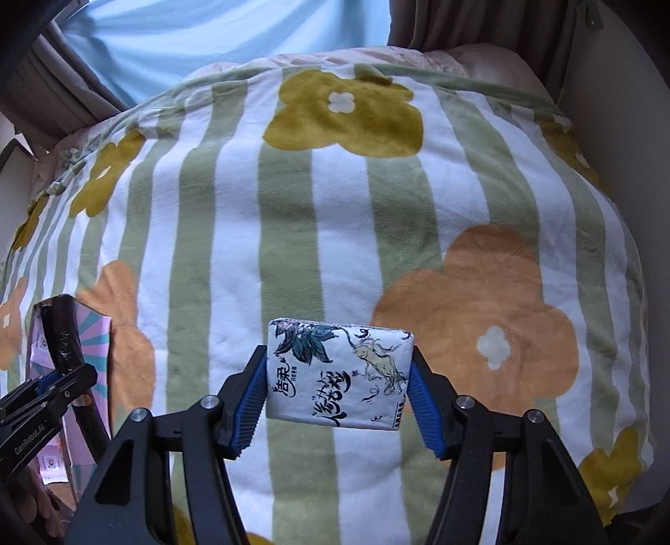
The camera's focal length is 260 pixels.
**Question:** Is the tissue pack located at (338, 374) in excess of 23 centimetres from the lens?
**Answer:** no

**Question:** Can you tell how far pixel (184, 107) is from the camera in cm? Spell it out.
**Answer:** forty centimetres

**Question:** farther from camera: pixel (240, 172) or pixel (436, 274)?
**Answer:** pixel (240, 172)

